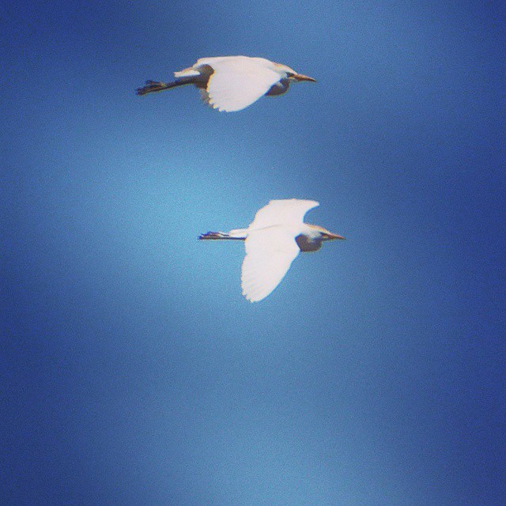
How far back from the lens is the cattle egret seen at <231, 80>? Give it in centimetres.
329 centimeters
